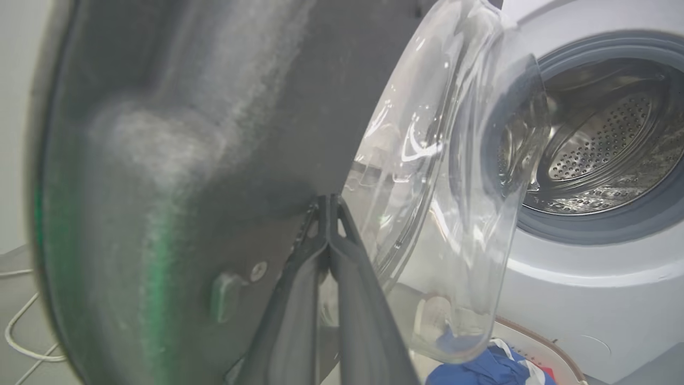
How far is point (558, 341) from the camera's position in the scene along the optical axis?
534mm

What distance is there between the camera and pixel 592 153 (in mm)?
682

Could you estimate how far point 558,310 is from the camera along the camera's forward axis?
502 millimetres

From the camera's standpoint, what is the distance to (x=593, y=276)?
1.508 ft

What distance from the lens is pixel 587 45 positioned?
34.3 cm

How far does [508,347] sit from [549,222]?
0.257m

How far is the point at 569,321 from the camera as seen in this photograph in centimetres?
50.4

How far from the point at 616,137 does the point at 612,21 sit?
1.621ft

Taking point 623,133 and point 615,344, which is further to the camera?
point 623,133

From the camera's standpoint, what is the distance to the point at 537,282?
0.496 meters

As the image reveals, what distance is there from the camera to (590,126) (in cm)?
65.9

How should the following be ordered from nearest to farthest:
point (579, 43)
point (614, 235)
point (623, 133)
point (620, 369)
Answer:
point (579, 43), point (614, 235), point (620, 369), point (623, 133)

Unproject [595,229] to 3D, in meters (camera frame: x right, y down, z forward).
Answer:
(0.442, 0.075, 0.435)

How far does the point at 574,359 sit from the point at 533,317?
0.473 feet

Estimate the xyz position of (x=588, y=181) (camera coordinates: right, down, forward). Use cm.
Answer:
(68.1, -1.5, 69.1)

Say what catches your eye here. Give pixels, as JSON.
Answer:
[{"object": "washing machine door", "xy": [161, 161]}]

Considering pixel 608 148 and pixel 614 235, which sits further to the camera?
pixel 608 148
